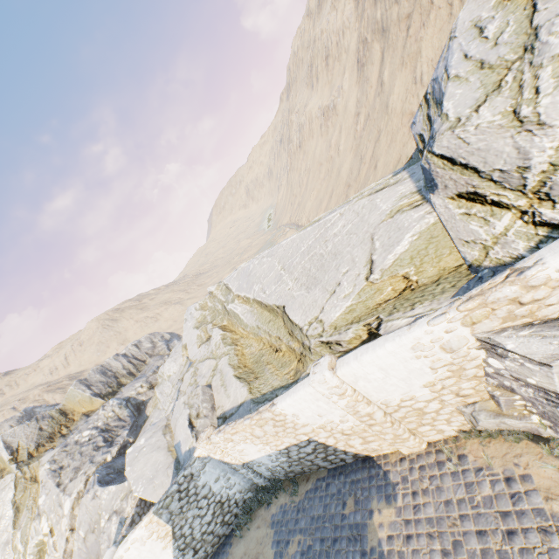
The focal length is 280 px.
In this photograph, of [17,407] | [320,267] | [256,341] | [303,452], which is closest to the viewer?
[303,452]

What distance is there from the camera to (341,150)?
48.4 metres

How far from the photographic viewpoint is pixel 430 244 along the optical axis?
24.1 ft

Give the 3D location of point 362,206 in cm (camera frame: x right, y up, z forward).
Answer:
(280, 245, 938)

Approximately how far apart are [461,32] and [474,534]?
35.6 ft

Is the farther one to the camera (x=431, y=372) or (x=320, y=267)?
(x=320, y=267)

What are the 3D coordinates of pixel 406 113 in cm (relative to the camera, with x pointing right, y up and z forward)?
(1378, 1795, 3031)

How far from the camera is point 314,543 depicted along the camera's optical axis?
7531mm

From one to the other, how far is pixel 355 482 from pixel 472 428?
360 cm

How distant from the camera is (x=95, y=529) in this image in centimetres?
1501

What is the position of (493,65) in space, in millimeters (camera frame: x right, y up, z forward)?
(4268, 4285, 5586)

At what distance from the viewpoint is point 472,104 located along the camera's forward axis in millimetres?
5508

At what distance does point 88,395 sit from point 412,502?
30.9 meters

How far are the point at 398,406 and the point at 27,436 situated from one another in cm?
3346

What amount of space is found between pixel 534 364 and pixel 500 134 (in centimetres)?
388

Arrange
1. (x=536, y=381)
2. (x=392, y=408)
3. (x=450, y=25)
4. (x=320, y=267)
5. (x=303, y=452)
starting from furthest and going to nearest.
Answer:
(x=450, y=25), (x=320, y=267), (x=303, y=452), (x=392, y=408), (x=536, y=381)

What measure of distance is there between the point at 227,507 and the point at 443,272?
37.5 feet

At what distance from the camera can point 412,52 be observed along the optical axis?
31.1 m

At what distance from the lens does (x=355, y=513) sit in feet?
23.4

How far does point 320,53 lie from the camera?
226 feet

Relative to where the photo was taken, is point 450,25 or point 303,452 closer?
point 303,452

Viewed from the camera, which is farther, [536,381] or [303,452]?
[303,452]

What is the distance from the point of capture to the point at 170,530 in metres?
10.5
